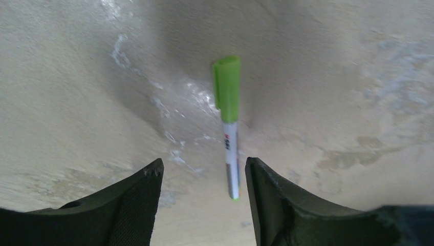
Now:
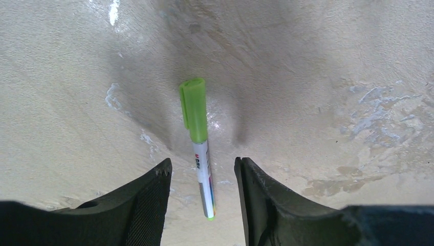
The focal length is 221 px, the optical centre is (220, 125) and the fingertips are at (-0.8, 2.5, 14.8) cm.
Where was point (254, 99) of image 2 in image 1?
[274, 55]
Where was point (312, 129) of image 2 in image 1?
[334, 93]
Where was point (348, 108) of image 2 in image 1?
[375, 68]
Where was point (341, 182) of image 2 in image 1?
[358, 153]
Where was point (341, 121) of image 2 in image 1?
[366, 83]
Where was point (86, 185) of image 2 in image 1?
[92, 156]
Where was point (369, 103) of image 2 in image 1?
[399, 62]
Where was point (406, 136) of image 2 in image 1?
[433, 102]
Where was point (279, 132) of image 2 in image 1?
[298, 95]
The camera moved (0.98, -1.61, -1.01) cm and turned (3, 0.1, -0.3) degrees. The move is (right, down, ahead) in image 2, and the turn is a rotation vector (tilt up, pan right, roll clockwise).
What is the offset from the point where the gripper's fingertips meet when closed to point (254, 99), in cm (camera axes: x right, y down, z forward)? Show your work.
Match in image 1: (274, 55)
Lens distortion: small
Without the rotation = (274, 55) rotated by (-3, -0.1, 0.3) degrees = (273, 68)
Shift in y = 68 - 99 = -31 px
Pixels from centre = 68 - 125 = -57 px
Depth = (focal length * move down - pixels from centre * move ahead) / shift = (221 * (-1.61) - (-57) * (-1.01)) / (-31) = (-355.81 - 57.57) / (-31) = -413.38 / (-31) = 13.3 cm
Right of the camera = (x - centre x) * depth / focal length = (254 - 220) * 13.3 / 221 = 2.0 cm
Down from the camera = (y - centre y) * depth / focal length = (99 - 125) * 13.3 / 221 = -1.6 cm
From the fingertips = (right, down, depth) - fingertips = (2.0, -1.6, 13.3) - (-0.8, 2.5, 14.8) = (2.8, -4.1, -1.5) cm
Would closing now pinch that exact spot? no
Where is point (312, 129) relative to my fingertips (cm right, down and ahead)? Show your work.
Match in image 1: (334, 93)
Lens distortion: small
Without the rotation = (334, 93) rotated by (-3, -0.1, 0.3) degrees = (333, 105)
Shift in y = 105 - 129 = -24 px
Pixels from centre = 105 - 125 = -20 px
Depth = (focal length * move down - pixels from centre * move ahead) / shift = (221 * (-1.61) - (-20) * (-1.01)) / (-24) = (-355.81 - 20.2) / (-24) = -376.01 / (-24) = 15.7 cm
Right of the camera = (x - centre x) * depth / focal length = (312 - 220) * 15.7 / 221 = 6.5 cm
Down from the camera = (y - centre y) * depth / focal length = (129 - 125) * 15.7 / 221 = 0.3 cm
From the fingertips = (right, down, depth) - fingertips = (6.5, 0.3, 15.7) - (-0.8, 2.5, 14.8) = (7.3, -2.2, 0.9) cm
Would closing now pinch that exact spot? no
